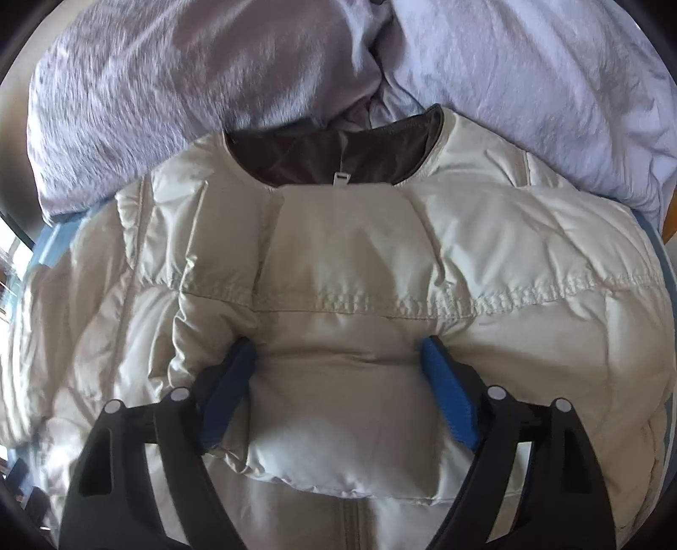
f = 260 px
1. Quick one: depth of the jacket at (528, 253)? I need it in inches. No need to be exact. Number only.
4
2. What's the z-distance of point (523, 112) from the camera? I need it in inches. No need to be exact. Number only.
6
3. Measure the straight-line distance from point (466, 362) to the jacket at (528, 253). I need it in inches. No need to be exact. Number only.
3
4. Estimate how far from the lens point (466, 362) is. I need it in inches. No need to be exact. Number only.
4
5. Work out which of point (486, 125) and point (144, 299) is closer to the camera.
point (144, 299)
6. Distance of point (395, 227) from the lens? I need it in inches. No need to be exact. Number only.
5
